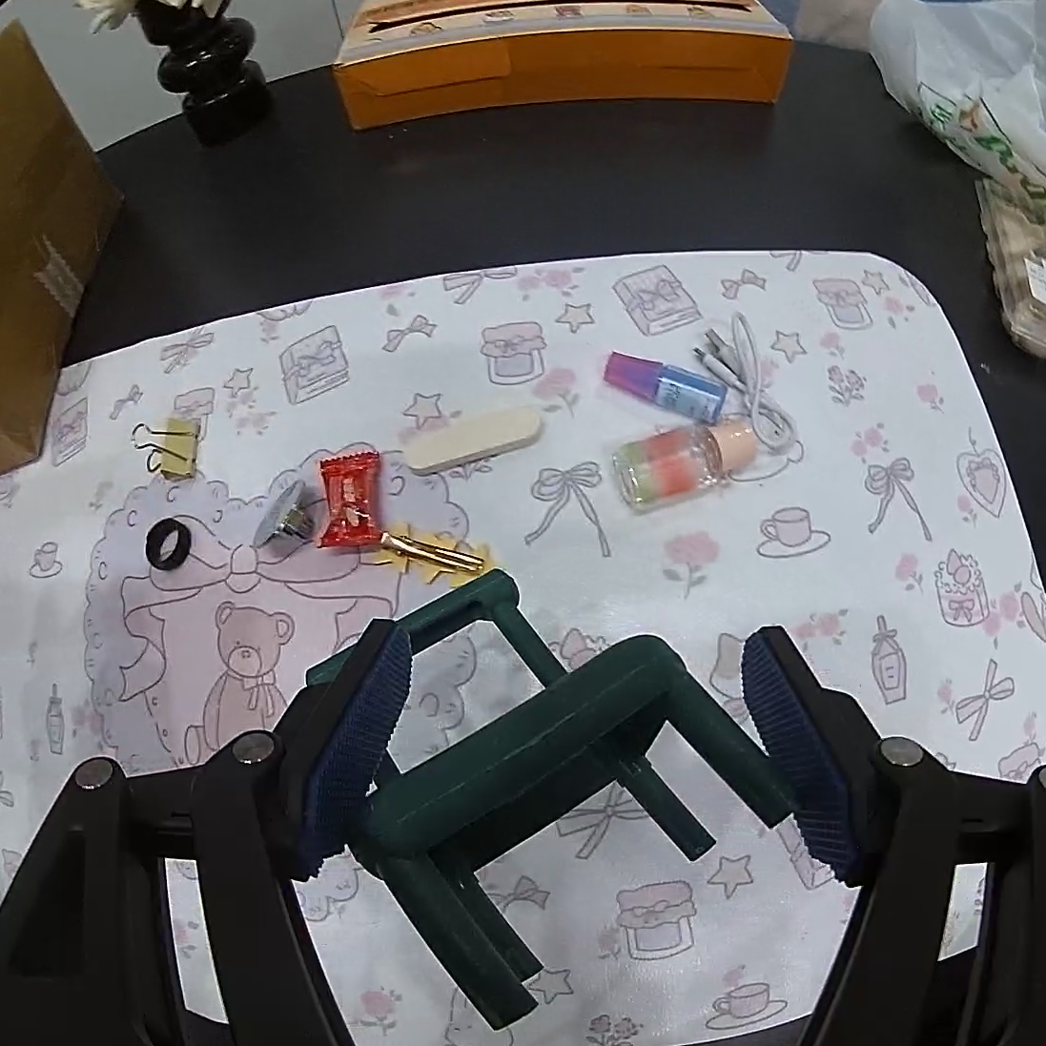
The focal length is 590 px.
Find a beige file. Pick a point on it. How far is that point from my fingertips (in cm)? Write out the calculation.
Where the fingertips would meet: pixel (577, 642), depth ≈ 12.9 cm
Beige file: pixel (474, 440), depth ≈ 26.1 cm
Ahead = object depth − fingertip depth = 26.1 − 12.9 = 13.2 cm
Right of the fingertips ≈ -4.5 cm
Down from the fingertips ≈ -5.5 cm
Straight-line distance = √(ahead² + right² + down²) = √(13.2² + (-4.5)² + (-5.5)²) = 15.0 cm
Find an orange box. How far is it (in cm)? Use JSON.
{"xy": [563, 53], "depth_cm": 33.8}
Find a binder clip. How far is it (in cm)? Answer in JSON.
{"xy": [176, 449], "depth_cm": 26.0}
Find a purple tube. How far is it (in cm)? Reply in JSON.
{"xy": [667, 382], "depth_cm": 26.0}
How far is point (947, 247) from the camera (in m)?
0.326
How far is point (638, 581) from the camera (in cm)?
24.4
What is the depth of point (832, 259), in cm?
31.5
